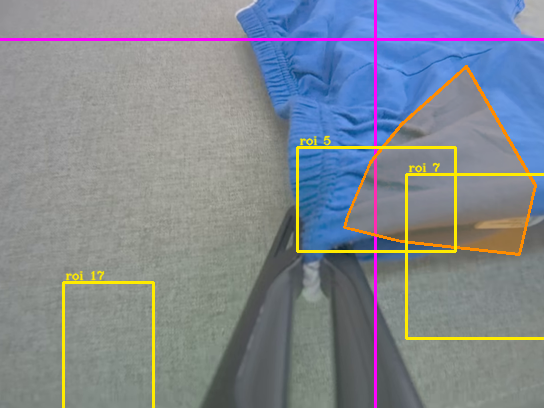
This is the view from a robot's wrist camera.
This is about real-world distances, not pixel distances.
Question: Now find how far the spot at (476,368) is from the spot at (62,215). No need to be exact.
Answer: 0.22 meters.

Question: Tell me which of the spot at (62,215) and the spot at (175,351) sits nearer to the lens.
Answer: The spot at (175,351).

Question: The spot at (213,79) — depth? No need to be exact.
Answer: 0.20 meters.

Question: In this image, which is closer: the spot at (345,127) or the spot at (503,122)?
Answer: The spot at (345,127).

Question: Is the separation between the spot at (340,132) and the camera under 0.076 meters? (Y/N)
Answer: N.

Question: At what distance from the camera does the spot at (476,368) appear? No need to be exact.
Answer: 0.12 meters.

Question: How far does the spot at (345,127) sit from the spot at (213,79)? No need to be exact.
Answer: 0.11 meters.

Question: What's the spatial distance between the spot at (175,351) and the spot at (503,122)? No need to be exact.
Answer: 0.22 meters.

